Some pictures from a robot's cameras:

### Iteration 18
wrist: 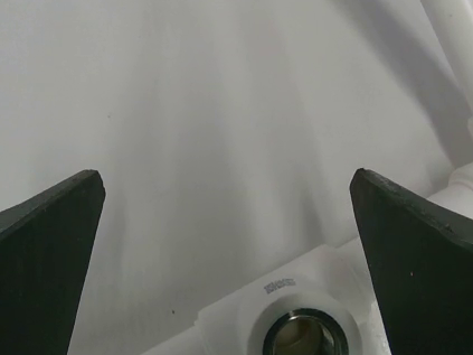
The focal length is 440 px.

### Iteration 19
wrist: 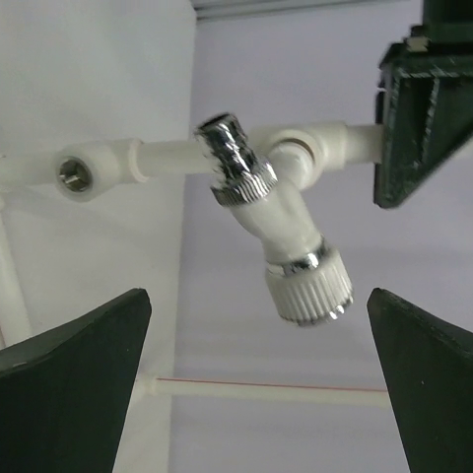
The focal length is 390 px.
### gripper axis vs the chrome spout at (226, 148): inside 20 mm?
no

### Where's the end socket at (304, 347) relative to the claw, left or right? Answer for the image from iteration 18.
right

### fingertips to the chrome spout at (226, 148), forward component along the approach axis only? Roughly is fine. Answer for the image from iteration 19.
approximately 32 mm

